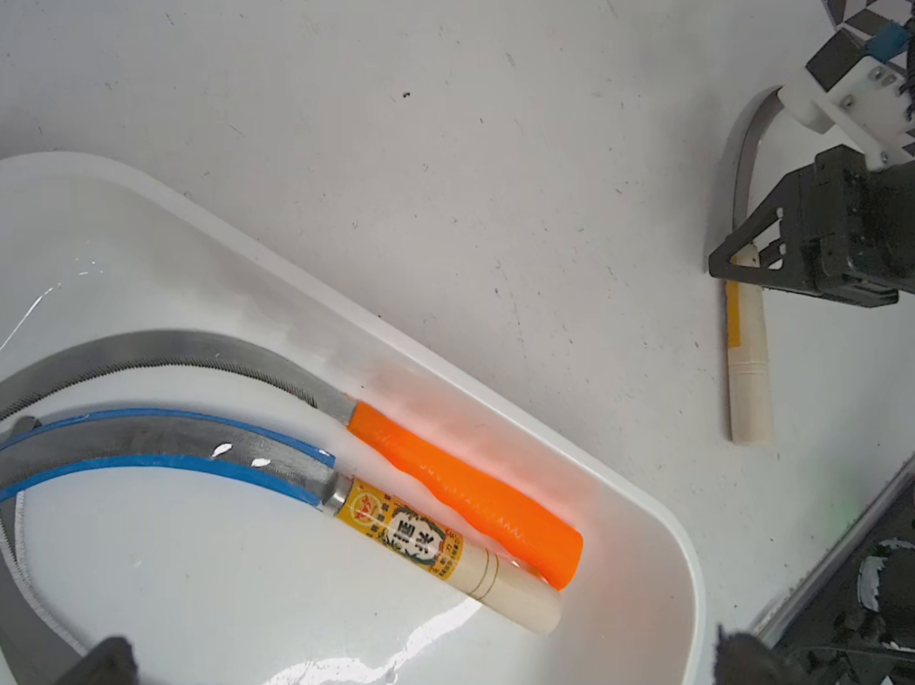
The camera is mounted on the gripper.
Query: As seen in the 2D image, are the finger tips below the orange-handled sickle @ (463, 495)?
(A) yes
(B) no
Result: (A) yes
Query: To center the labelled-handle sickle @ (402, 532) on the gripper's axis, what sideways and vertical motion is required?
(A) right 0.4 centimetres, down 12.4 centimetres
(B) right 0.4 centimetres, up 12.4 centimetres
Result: (A) right 0.4 centimetres, down 12.4 centimetres
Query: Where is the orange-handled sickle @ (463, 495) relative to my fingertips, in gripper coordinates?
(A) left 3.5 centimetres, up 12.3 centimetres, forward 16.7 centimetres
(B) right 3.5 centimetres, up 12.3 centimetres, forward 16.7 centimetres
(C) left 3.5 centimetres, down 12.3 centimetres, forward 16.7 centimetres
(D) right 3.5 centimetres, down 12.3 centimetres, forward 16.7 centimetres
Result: (D) right 3.5 centimetres, down 12.3 centimetres, forward 16.7 centimetres
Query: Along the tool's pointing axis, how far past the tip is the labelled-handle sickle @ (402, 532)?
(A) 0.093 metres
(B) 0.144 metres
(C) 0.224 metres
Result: (B) 0.144 metres
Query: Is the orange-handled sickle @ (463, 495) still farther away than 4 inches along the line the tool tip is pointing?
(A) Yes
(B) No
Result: (A) Yes
